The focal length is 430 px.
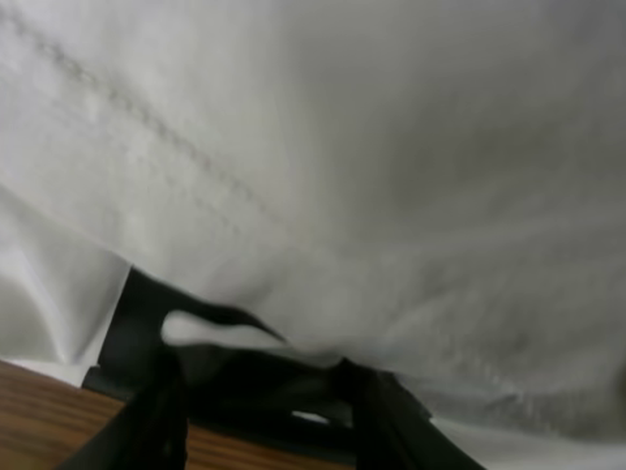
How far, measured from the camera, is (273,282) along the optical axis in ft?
0.289

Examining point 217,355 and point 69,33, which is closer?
point 69,33

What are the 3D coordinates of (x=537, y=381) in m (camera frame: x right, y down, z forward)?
(0.052, 0.034, 0.103)

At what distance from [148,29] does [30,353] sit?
8.4 centimetres

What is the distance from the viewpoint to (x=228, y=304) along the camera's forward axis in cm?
9.2

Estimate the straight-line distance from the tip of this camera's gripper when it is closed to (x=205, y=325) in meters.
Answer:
0.020

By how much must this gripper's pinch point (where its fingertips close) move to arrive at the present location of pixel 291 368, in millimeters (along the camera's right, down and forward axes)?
(5, -2, 7)

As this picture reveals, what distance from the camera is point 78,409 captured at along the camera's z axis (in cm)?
11.0

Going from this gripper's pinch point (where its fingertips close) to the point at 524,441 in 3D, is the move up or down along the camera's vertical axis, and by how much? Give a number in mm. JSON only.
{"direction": "down", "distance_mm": 19}

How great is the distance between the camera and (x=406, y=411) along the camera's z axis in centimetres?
7.2

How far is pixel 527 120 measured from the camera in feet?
0.236

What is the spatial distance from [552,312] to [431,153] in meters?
0.047

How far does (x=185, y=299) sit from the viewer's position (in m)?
0.091

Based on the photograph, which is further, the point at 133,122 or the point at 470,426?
the point at 470,426

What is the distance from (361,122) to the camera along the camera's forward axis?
0.071m

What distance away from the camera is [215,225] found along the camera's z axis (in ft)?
0.264

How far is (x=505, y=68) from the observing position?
6.7cm

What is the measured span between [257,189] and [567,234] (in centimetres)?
5.9

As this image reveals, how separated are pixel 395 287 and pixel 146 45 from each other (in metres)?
0.064

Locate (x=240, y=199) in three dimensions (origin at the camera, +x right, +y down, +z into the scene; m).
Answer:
(-0.014, -0.007, 0.078)

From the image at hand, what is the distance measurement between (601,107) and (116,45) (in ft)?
0.253

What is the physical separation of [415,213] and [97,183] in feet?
0.195

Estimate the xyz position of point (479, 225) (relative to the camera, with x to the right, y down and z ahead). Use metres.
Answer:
(0.031, -0.002, 0.083)

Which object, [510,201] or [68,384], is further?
[68,384]

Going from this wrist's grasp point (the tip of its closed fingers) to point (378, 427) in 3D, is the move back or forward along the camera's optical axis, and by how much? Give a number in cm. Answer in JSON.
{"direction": "back", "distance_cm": 2.2}
